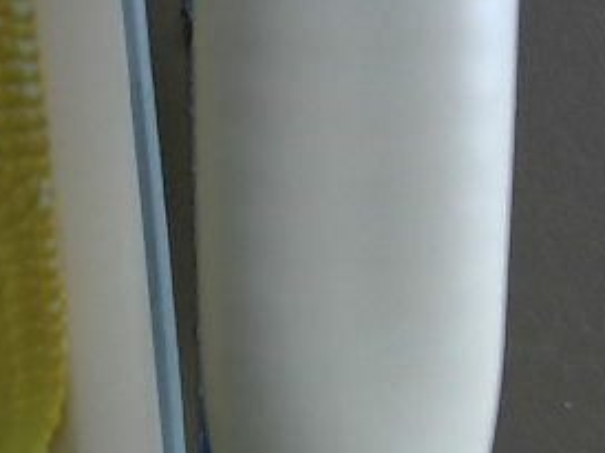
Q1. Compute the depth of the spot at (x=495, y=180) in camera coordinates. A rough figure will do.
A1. About 126 mm from the camera.

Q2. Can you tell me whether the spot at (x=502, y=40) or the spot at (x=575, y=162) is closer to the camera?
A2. The spot at (x=502, y=40) is closest.

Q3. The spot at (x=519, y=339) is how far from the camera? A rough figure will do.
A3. The camera is 204 mm from the spot at (x=519, y=339).

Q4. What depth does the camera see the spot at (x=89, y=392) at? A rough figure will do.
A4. About 205 mm from the camera.

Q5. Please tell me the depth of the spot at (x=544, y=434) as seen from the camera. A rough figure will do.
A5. That's 204 mm.

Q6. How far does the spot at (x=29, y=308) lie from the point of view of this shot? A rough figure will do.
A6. 172 mm, roughly.

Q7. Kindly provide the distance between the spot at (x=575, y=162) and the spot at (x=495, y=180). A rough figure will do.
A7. They're about 81 mm apart.

